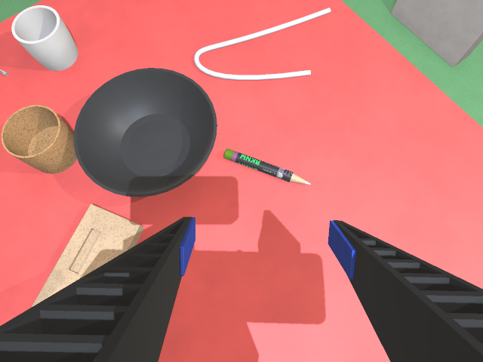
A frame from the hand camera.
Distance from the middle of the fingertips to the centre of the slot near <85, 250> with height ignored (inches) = 6.2
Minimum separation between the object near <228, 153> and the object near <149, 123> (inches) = 0.8
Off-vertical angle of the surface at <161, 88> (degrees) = 35
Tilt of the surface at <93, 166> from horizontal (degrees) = 62
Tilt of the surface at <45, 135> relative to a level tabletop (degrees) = 0
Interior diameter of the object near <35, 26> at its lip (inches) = 1.7
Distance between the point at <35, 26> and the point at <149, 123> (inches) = 6.7
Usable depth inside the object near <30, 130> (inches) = 1.5
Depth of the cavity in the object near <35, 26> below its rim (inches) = 1.7
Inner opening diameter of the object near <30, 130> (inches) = 2.0
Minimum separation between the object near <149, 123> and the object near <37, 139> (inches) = 0.4
